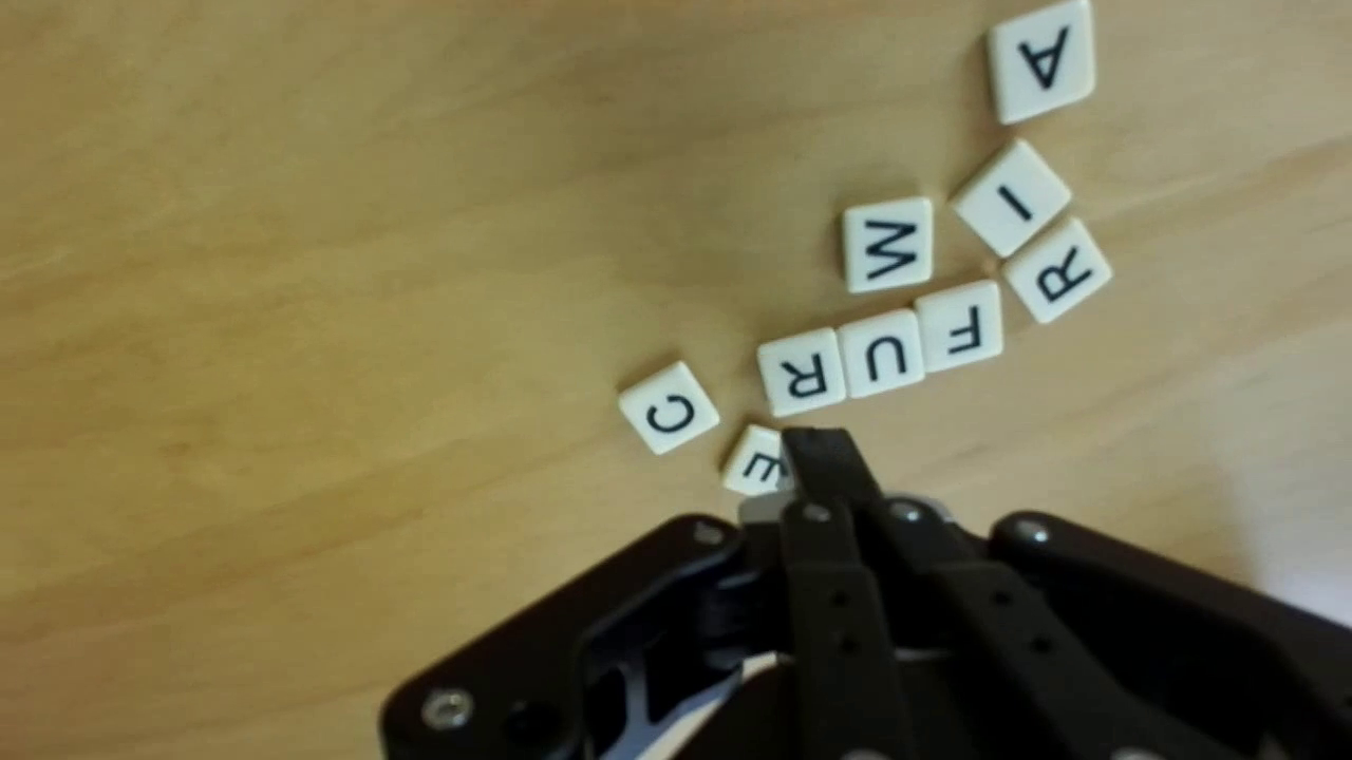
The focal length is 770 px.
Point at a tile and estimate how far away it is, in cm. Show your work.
Position in the image: (669, 410)
Endpoints: (635, 427), (703, 390)
Apparent size = √((703 − 635)² + (427 − 390)²) = 77 px
Actual size ≈ 1.9 cm
Depth = focal length × actual size / apparent size = 770 × 1.9 / 77 = 19.0 cm
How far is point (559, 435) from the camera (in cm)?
19.1
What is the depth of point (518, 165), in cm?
15.7
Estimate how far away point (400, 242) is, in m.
0.163
